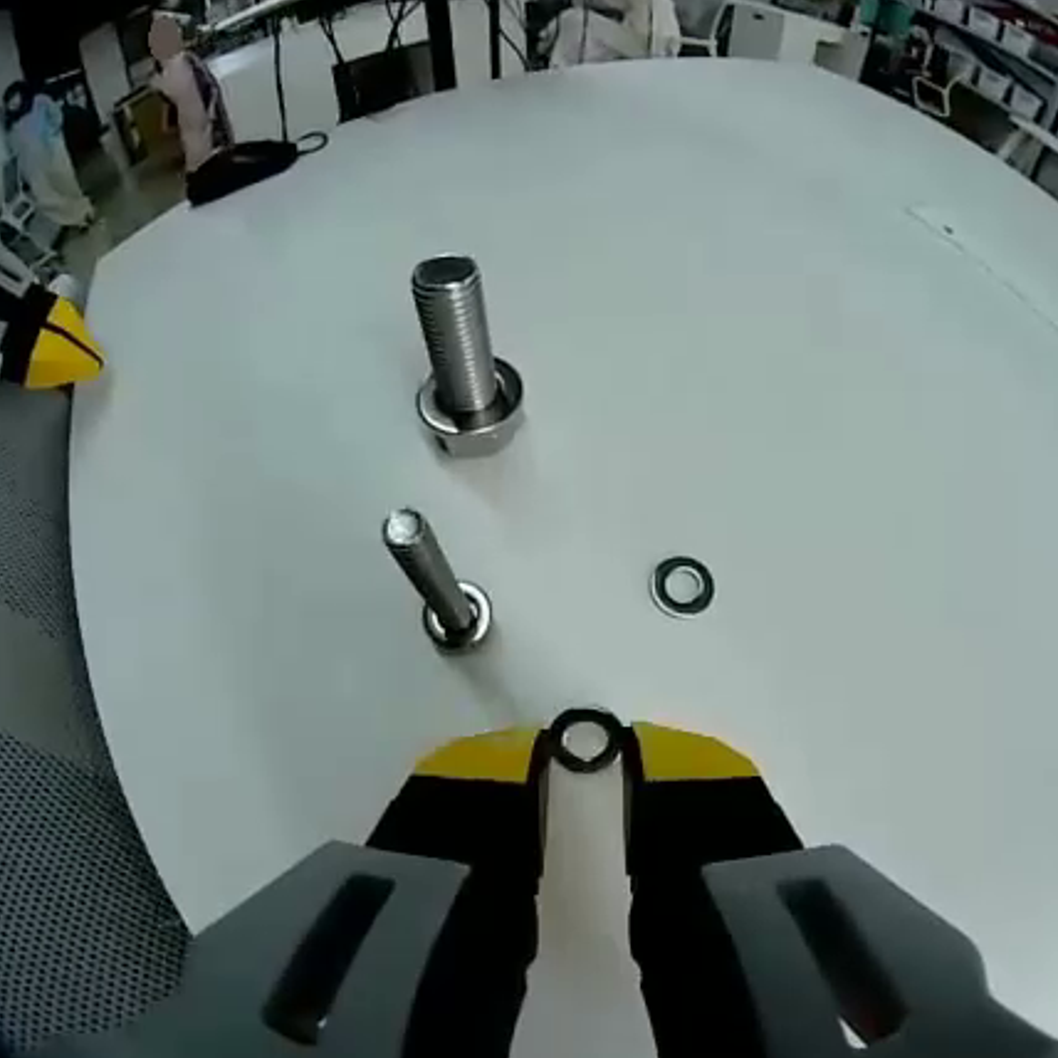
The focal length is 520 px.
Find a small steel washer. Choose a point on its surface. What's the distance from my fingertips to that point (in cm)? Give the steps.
Where the fingertips would meet: pixel (605, 712), depth ≈ 12.8 cm
Small steel washer: pixel (668, 567), depth ≈ 15.9 cm
Forward = object depth - fingertip depth = 15.9 - 12.8 = 3.1 cm
Right of the fingertips ≈ 2.2 cm
Down from the fingertips ≈ -3.4 cm
Total distance = sqrt(forward^2 + right^2 + down^2) = sqrt(3.1^2 + 2.2^2 + (-3.4)^2) = 5.1 cm
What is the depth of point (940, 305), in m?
0.240
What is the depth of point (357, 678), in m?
0.142
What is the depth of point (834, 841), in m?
0.113
